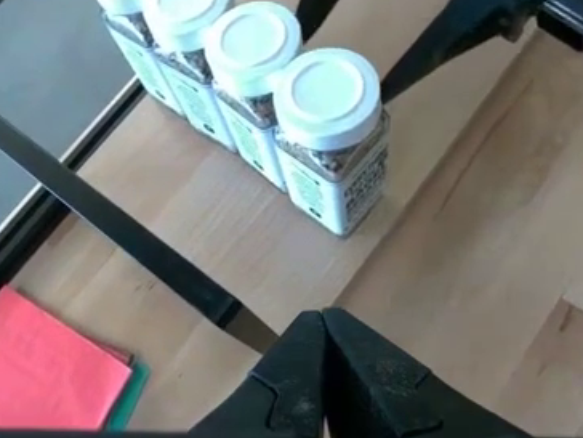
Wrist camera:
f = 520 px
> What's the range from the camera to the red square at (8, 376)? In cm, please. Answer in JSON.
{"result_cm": 32.9}
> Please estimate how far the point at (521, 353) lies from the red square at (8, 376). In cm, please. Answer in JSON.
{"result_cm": 32.5}
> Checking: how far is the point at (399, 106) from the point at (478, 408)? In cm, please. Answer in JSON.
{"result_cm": 29.0}
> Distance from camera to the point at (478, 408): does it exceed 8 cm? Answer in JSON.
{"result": false}
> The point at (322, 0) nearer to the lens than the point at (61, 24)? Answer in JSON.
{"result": true}
